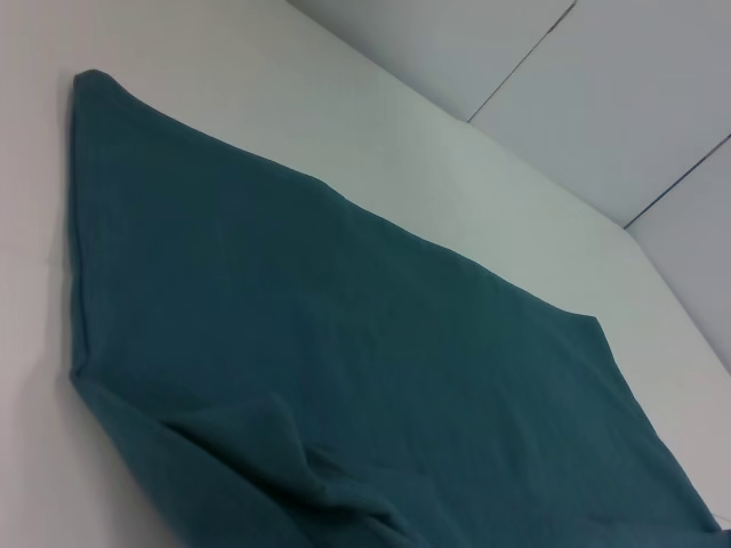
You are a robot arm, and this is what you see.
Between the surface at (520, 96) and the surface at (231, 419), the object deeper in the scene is the surface at (520, 96).
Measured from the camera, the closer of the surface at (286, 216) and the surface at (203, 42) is the surface at (286, 216).
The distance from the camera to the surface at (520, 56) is 89.8 centimeters.
